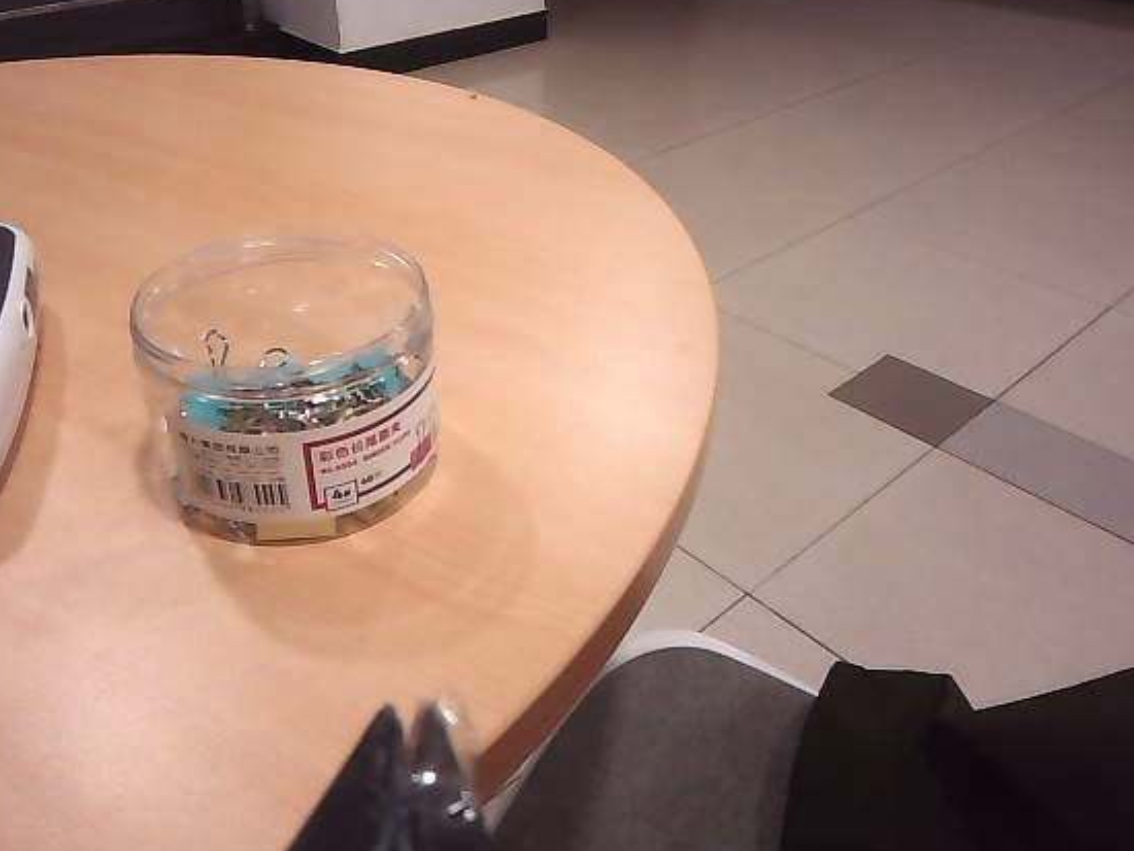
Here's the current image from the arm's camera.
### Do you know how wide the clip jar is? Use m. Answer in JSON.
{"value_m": 0.09}

